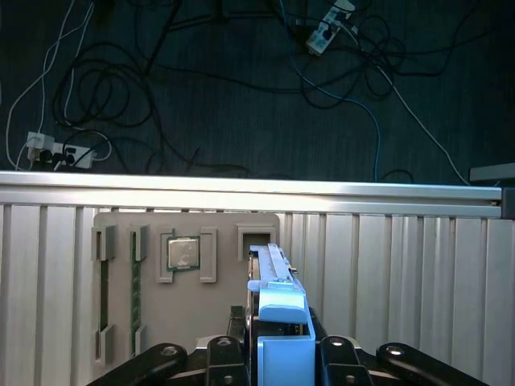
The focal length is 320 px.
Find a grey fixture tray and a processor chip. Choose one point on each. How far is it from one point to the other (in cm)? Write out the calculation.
Grey fixture tray: pixel (121, 232), depth ≈ 35.3 cm
Processor chip: pixel (183, 254), depth ≈ 34.9 cm
Offset across the image ≈ 7.4 cm
Depth offset = 35.3 − 34.9 = 0.4 cm
Straight-line distance = √(offset across the image² + depth offset²) = √(7.4² + 0.4²) = 7.4 cm
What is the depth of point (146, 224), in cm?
35.2
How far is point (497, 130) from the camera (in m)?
1.250
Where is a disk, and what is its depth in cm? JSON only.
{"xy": [278, 310], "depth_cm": 12.4}
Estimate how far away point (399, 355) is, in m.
0.105
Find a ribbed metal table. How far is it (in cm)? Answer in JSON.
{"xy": [402, 273], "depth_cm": 37.9}
